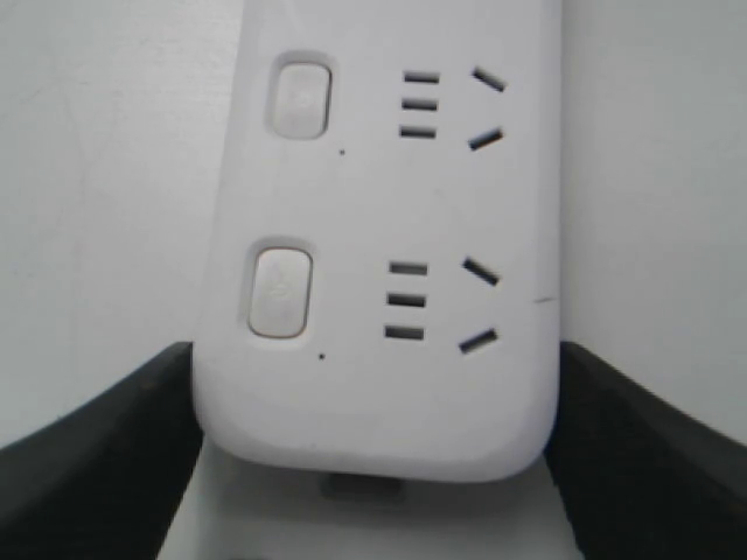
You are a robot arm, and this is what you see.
Operator: Sideways move to line up with the strip @ (374,210), please. Use centimetres. Tell me briefly.
Robot: 0.1 cm to the left.
Operator: How big a vertical shift, in the gripper's frame, aims the gripper at the strip @ (374,210), in centimetres? Answer in a sentence.
Robot: Go 4.1 cm up.
Operator: The strip @ (374,210): how far in front of the fingers, along the direction the hand points, in centimetres? Tell me briefly.
Robot: 0.6 cm or so.
